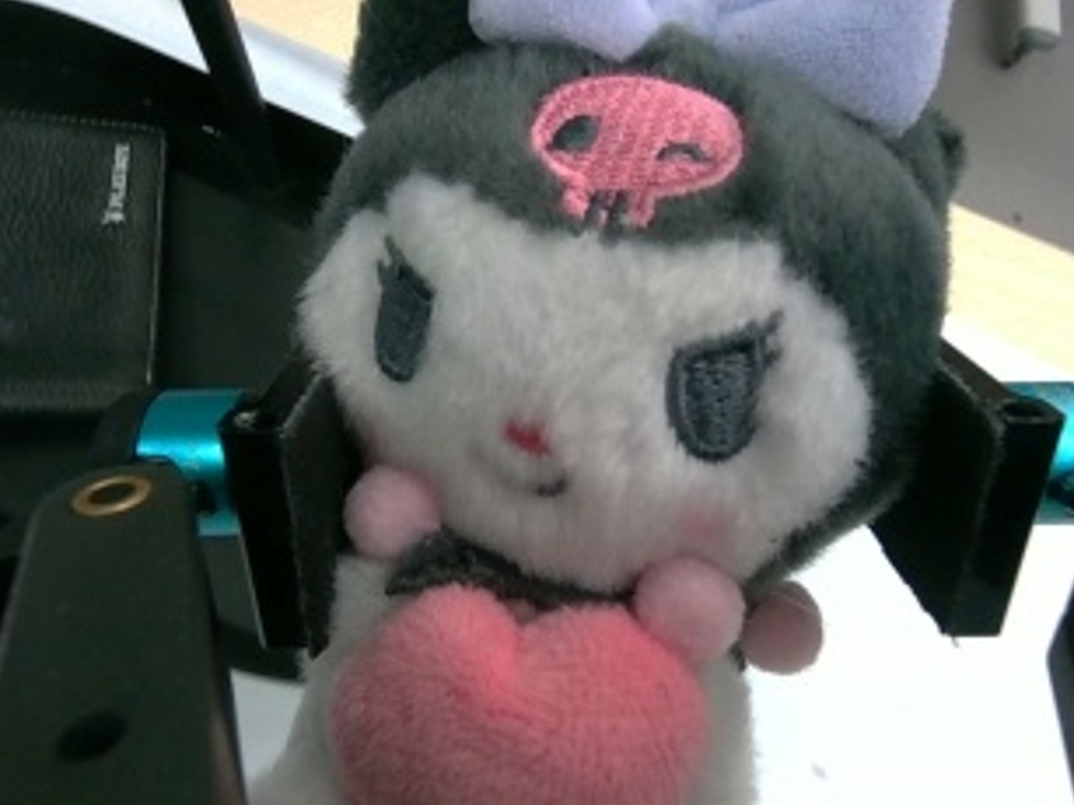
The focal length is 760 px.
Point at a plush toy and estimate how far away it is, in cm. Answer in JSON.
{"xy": [624, 288], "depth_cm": 7.3}
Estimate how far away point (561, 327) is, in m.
0.074
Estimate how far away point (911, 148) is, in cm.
8.1
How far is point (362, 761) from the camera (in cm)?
6.7
